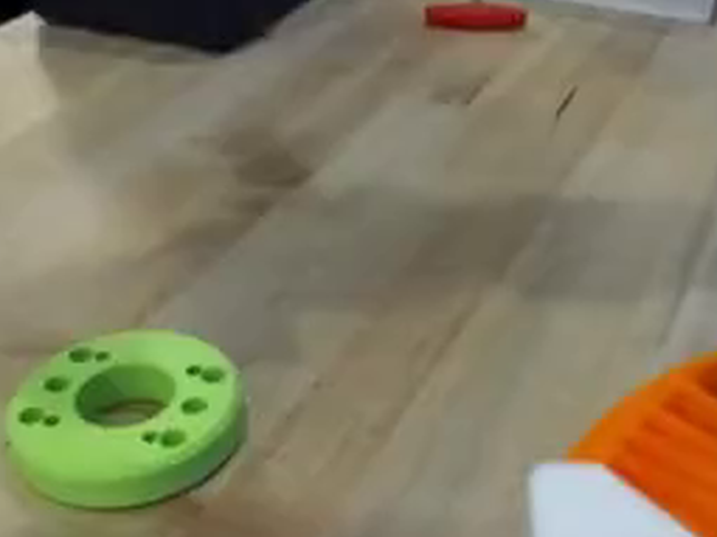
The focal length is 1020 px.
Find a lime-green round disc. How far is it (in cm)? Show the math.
Position in the image: (125, 425)
Endpoints: (7, 420), (243, 420)
Apparent size = 243 - 7 = 236 px
Real size ≈ 8.8 cm
Distance from the camera = focal length * real size / apparent size = 1020 * 8.8 / 236 = 38.0 cm
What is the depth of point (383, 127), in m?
0.643
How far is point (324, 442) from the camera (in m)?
0.414
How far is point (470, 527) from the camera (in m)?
0.381
